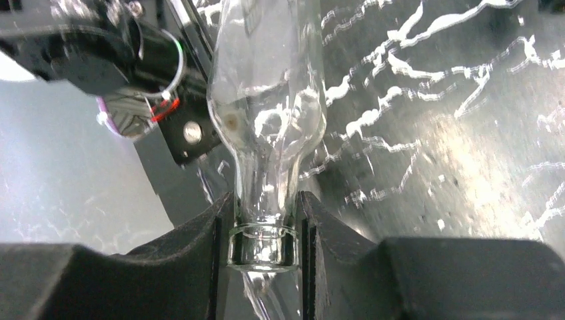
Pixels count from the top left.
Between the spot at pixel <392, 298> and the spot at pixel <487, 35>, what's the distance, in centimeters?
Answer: I'd say 23.7 centimeters.
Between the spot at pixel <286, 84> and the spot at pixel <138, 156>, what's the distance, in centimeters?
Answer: I'd say 24.0 centimeters.
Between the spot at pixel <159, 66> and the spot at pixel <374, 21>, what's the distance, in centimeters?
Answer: I'd say 18.3 centimeters.
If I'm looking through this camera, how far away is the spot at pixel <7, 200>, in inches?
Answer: Depth: 15.8 inches.
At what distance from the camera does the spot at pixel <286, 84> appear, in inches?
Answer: The camera is 5.4 inches from the spot at pixel <286, 84>.
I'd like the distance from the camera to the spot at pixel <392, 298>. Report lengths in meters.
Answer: The spot at pixel <392, 298> sits about 0.038 meters away.
